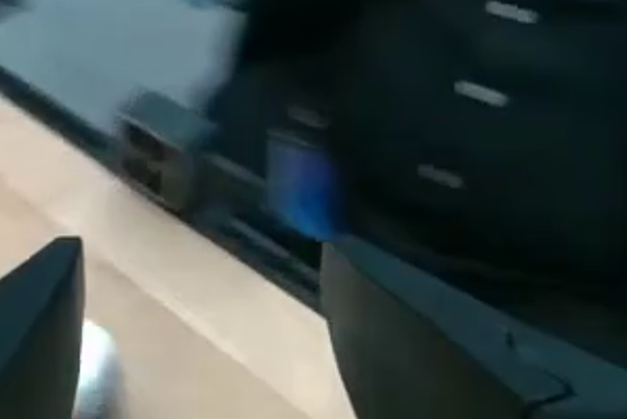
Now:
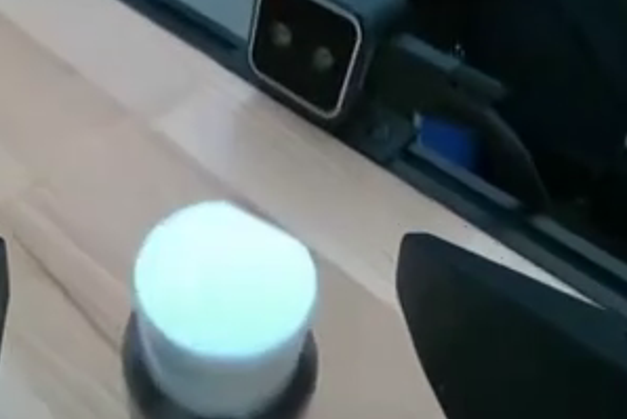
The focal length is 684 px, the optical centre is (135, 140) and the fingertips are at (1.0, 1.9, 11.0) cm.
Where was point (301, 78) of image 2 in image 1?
[151, 179]
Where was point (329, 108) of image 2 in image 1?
[171, 199]
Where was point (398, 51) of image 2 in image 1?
[209, 163]
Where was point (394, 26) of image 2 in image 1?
[204, 146]
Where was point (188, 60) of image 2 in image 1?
[76, 160]
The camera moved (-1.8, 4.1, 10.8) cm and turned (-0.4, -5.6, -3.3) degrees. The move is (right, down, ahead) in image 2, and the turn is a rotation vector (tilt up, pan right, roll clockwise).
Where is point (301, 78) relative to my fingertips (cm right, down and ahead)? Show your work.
Same point in image 1: (151, 179)
Lens distortion: small
With the camera's turn undone = (151, 179) rotated by (0.4, 5.6, 3.3) degrees = (216, 177)
Shift in y = 177 - 78 = 99 px
Pixels from centre = 177 - 140 = 37 px
Depth = (focal length · move down - pixels from centre · move ahead) / shift = (684 · 4.1 - 37 · 10.8) / 99 = (2804.4 - 399.6) / 99 = 2404.8 / 99 = 24.3 cm
Right of the camera = (x - centre x) · depth / focal length = (301 - 135) · 24.3 / 684 = 5.9 cm
Down from the camera = (y - centre y) · depth / focal length = (78 - 140) · 24.3 / 684 = -2.2 cm
Offset = (right, down, depth) - fingertips = (5.9, -2.2, 24.3) - (1.0, 1.9, 11.0) = (4.9, -4.1, 13.3) cm
Between the fingers? no
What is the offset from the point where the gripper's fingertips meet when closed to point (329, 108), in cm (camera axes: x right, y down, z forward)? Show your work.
Same point in image 1: (171, 199)
Lens distortion: small
With the camera's turn undone = (171, 199) rotated by (0.4, 5.6, 3.3) degrees = (235, 199)
Shift in x = 235 - 329 = -94 px
Pixels from centre = 235 - 135 = 100 px
Depth = (focal length · move right - pixels from centre · move ahead) / shift = (684 · (-1.8) - 100 · 10.8) / (-94) = (-1231.2 - 1080) / (-94) = -2311.2 / (-94) = 24.6 cm
Right of the camera = (x - centre x) · depth / focal length = (329 - 135) · 24.6 / 684 = 7.0 cm
Down from the camera = (y - centre y) · depth / focal length = (108 - 140) · 24.6 / 684 = -1.2 cm
Offset = (right, down, depth) - fingertips = (7.0, -1.2, 24.6) - (1.0, 1.9, 11.0) = (6.0, -3.1, 13.6) cm
Between the fingers? no
